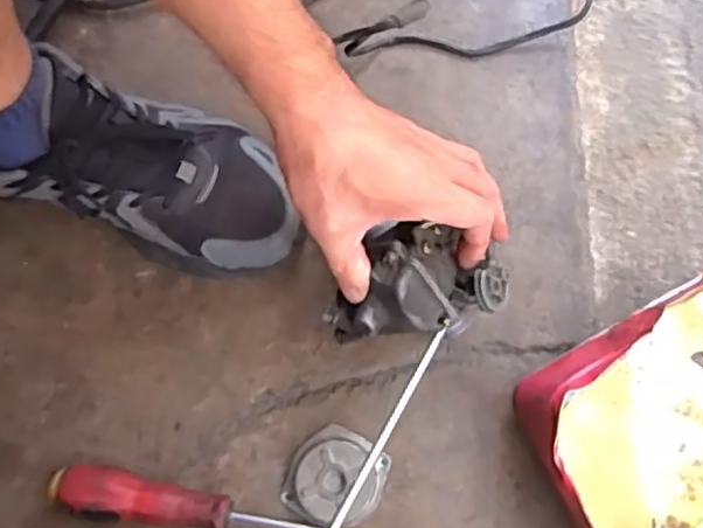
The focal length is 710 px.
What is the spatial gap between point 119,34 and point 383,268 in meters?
0.322

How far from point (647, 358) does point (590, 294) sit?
5.9 centimetres

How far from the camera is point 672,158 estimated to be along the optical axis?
1.787 ft

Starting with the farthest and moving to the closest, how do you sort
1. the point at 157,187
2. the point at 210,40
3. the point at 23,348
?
the point at 23,348
the point at 157,187
the point at 210,40

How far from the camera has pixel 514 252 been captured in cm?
51.7

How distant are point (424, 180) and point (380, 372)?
0.171 meters

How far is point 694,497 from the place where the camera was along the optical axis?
0.482 meters

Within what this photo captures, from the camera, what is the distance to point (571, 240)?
51.7cm

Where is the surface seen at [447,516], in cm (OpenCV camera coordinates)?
(6.5, 16.8, 48.3)

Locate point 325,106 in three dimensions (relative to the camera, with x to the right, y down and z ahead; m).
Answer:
(-0.013, -0.081, 0.365)

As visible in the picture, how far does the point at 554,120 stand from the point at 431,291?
0.198 m

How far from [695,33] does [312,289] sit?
38.1 cm

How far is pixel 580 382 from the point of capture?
424 millimetres

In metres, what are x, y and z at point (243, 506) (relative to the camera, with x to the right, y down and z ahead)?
(-0.070, 0.160, 0.492)

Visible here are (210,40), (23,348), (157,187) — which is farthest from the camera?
(23,348)

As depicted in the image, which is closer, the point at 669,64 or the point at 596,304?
the point at 596,304

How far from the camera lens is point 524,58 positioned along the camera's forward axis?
0.547 m

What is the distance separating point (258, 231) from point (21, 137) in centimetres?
15.2

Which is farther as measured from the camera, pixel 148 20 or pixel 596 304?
pixel 148 20

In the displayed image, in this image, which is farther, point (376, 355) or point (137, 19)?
point (137, 19)

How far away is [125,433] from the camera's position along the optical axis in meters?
0.514

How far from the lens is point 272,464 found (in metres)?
0.501

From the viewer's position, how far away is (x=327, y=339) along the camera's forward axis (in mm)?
514
